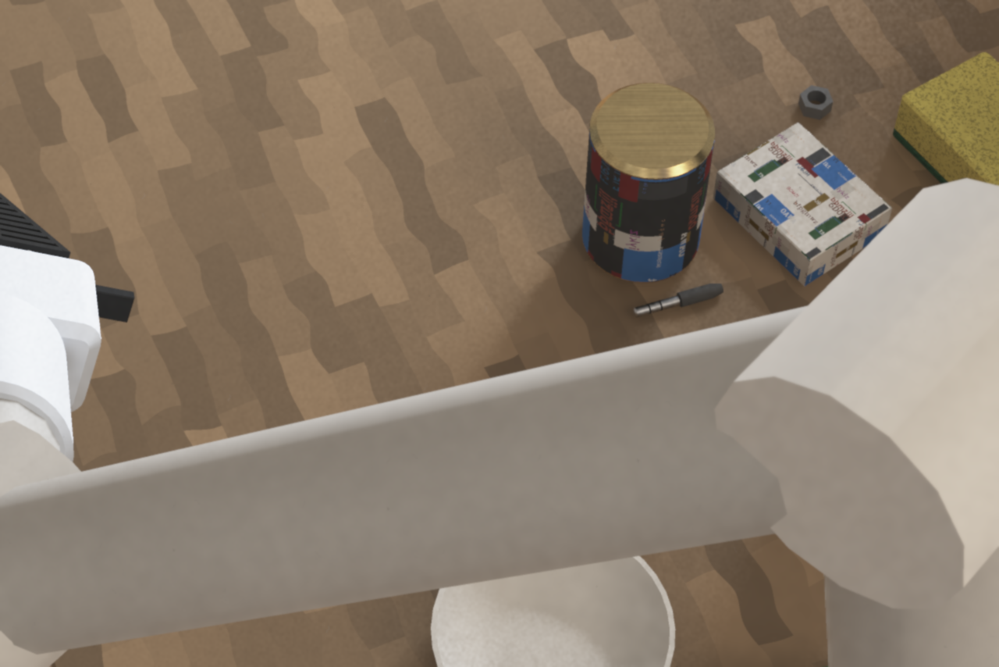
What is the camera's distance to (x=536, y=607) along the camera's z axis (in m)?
1.16

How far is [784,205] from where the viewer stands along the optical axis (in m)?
1.30

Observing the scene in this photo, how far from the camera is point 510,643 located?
115.1cm

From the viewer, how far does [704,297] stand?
1.28m

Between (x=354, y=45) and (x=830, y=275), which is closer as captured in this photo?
(x=830, y=275)

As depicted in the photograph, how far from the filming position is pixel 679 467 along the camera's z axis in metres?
0.53

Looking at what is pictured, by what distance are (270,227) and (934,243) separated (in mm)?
852

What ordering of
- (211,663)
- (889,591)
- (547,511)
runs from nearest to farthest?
(889,591)
(547,511)
(211,663)

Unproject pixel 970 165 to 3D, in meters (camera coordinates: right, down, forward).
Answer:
(0.295, -0.105, 1.307)

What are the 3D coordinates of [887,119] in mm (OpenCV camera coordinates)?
(256, -141, 1376)

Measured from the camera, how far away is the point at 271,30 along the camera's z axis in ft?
4.64

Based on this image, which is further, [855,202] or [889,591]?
[855,202]

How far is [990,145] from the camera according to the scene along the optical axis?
51.72 inches

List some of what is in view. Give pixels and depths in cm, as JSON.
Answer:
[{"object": "nut", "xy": [817, 96], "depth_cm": 138.1}, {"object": "plug", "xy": [680, 299], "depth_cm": 128.2}]

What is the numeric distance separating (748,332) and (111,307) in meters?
0.43

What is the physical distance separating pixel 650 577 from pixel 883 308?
0.67 metres

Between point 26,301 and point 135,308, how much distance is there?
17.88 inches

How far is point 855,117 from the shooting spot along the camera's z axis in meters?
1.38
